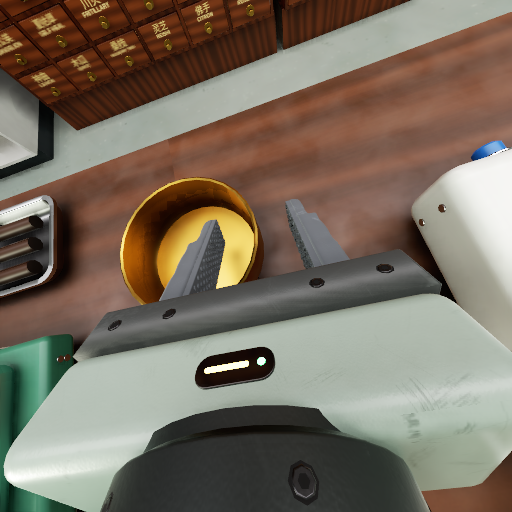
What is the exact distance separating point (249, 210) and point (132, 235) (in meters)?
0.110

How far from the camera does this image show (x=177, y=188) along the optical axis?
20.0cm

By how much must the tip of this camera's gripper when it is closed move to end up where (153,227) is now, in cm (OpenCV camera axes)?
(-10.1, -0.1, 3.4)

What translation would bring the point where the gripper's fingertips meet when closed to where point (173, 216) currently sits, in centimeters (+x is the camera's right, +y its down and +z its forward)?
(-8.5, -1.4, 4.7)

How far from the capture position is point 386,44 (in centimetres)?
128.3

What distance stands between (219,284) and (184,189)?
9.5 centimetres

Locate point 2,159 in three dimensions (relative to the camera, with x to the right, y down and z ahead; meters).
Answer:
(-1.660, -0.632, 1.426)

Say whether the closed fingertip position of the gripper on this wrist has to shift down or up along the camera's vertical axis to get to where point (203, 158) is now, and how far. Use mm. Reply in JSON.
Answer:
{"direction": "up", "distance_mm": 85}

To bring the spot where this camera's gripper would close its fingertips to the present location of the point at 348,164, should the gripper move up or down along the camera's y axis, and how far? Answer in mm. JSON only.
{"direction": "up", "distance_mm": 64}

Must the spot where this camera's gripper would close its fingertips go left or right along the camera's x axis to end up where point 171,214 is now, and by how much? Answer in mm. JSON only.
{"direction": "left", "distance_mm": 86}

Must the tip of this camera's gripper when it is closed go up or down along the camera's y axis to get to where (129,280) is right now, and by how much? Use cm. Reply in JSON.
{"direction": "down", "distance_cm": 4.8}

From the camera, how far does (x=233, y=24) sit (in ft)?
3.941

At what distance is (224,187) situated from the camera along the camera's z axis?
0.187 metres

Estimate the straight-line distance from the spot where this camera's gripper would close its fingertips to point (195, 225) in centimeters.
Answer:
7.6

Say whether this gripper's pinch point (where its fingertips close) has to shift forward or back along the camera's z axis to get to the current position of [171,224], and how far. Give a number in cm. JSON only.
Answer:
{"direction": "forward", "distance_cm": 4.9}

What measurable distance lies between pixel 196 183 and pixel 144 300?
0.109m

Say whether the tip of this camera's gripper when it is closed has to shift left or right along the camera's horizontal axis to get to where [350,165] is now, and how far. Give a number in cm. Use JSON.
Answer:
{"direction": "right", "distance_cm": 9.7}

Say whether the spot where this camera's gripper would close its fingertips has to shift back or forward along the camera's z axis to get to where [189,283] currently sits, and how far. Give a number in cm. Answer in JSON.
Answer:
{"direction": "back", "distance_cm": 7.6}

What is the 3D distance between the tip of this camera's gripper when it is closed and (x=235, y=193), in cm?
2.9

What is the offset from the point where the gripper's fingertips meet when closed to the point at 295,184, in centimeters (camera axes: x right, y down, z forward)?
(4.2, -4.6, 4.0)
